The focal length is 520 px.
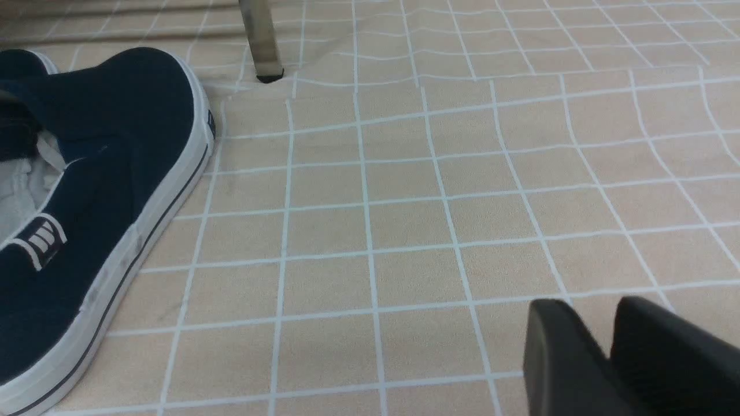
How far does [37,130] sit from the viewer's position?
0.354 m

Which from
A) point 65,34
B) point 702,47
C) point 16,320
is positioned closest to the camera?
point 16,320

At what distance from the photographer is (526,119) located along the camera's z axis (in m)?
0.382

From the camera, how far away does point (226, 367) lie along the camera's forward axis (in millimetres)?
254

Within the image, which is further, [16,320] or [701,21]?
[701,21]

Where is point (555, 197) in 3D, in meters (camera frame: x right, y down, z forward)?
(0.107, -0.012, 0.324)

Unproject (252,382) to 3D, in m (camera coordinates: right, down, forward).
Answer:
(-0.060, 0.078, 0.247)

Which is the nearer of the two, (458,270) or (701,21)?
(458,270)

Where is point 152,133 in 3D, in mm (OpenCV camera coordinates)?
(-142, -52, 329)

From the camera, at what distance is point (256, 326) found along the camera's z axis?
0.270m

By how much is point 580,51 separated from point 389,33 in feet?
0.571

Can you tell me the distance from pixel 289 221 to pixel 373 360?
4.43 inches

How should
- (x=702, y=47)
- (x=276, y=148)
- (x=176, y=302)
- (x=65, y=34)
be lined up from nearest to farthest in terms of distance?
(x=176, y=302) → (x=276, y=148) → (x=702, y=47) → (x=65, y=34)

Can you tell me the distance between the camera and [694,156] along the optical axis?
34.5 cm

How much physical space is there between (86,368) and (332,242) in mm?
139

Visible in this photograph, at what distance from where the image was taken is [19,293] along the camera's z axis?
0.241m

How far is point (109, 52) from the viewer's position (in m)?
0.522

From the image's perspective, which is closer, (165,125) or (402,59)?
(165,125)

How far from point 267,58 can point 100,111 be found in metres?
0.146

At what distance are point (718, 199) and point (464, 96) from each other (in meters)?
0.185

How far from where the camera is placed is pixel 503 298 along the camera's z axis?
0.893 feet

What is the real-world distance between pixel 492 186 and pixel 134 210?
8.40 inches

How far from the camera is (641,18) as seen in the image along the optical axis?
488 mm
